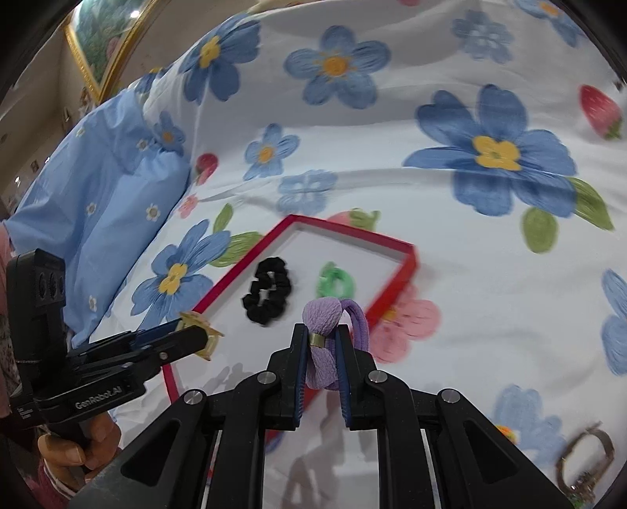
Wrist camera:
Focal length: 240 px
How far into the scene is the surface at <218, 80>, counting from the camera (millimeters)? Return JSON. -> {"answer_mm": 379}
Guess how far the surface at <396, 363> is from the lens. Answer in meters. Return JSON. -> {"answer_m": 0.18}
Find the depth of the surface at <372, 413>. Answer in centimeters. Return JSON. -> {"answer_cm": 6}
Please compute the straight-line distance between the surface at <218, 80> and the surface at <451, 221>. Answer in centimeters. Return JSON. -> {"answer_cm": 54}
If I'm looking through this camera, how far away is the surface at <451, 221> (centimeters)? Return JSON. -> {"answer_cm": 24}
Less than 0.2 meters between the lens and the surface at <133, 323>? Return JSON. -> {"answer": false}
